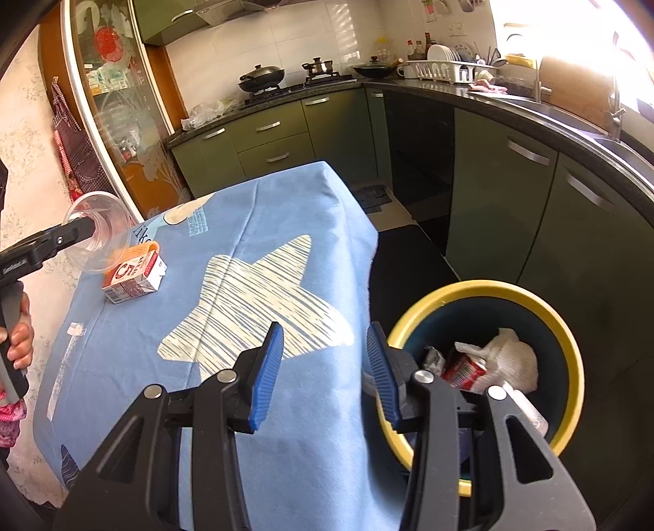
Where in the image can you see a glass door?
[110, 101]

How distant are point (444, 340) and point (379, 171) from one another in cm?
153.8

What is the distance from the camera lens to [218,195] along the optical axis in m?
0.410

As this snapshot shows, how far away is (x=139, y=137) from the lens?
0.953 m

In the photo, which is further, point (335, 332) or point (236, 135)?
point (236, 135)

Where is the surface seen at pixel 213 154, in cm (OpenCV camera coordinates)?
(-68.4, -70.9, 134.3)

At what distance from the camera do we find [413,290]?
1018 millimetres

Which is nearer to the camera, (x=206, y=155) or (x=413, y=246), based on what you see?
(x=413, y=246)

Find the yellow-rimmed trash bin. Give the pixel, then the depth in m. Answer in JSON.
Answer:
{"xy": [491, 289], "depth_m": 0.244}

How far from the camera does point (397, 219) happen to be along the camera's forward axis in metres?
1.392

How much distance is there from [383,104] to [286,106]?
0.559 m

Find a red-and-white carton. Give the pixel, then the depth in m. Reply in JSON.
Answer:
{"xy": [133, 277], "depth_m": 0.275}

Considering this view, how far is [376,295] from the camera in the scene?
3.467 feet

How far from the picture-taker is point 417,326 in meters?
0.250

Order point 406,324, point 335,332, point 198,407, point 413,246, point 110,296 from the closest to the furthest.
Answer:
point 198,407 → point 335,332 → point 406,324 → point 110,296 → point 413,246

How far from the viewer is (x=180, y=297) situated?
276mm

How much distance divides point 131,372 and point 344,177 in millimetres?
1638

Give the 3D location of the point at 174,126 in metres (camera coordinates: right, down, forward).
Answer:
(-1.046, -1.002, 1.328)

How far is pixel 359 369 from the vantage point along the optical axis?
199mm

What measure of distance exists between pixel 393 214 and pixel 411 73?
0.872 metres
